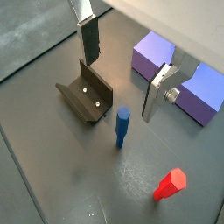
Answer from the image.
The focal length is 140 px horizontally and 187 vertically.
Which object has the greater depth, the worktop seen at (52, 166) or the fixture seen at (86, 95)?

fixture

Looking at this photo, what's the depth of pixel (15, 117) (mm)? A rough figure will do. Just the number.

342

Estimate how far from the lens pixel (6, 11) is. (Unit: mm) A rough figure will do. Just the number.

387

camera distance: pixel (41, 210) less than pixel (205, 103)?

Yes.

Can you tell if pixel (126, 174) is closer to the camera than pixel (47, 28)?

Yes.

